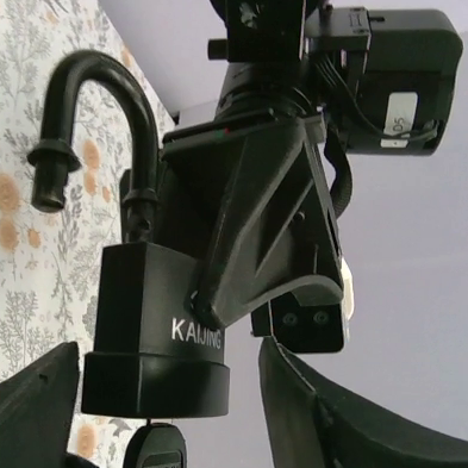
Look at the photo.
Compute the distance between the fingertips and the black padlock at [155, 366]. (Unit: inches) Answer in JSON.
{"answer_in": 0.9}
